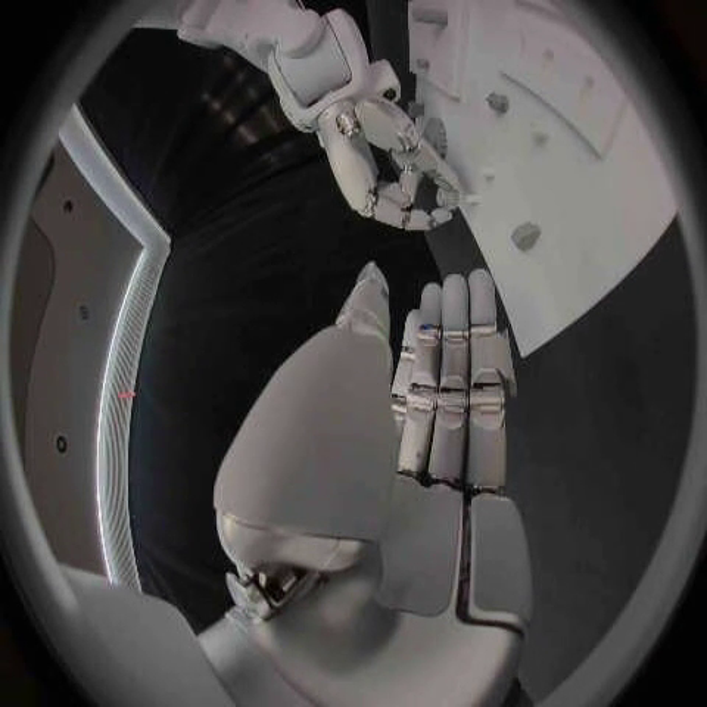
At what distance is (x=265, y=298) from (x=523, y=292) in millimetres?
974

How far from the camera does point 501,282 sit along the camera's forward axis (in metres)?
0.192

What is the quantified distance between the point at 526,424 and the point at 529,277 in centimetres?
13.8

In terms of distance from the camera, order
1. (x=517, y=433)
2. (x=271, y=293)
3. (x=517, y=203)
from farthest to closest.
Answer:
1. (x=271, y=293)
2. (x=517, y=433)
3. (x=517, y=203)

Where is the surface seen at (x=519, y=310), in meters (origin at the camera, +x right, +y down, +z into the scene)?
(0.173, -0.037, 0.172)

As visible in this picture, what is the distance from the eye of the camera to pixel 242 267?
1018mm

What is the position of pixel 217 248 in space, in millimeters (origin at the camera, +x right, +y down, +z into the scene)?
(-1013, -608, 1158)

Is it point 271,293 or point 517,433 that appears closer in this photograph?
point 517,433

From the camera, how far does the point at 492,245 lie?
191mm

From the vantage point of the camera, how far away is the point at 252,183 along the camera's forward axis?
132.2 cm

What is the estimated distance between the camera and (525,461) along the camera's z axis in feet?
0.619

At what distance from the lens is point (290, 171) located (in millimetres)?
1274

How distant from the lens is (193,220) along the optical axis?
1405mm

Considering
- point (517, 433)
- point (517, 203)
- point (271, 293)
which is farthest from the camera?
point (271, 293)

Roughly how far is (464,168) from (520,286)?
14.3cm

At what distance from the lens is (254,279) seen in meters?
0.959

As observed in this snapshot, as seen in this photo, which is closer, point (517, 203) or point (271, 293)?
point (517, 203)

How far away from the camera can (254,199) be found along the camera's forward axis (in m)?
1.288

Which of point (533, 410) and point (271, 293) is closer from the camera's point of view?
point (533, 410)

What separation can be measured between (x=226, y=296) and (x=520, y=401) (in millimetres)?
1243

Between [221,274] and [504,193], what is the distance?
1.358m

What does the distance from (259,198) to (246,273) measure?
0.683 m

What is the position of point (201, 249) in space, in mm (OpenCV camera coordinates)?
(-1236, -655, 1210)
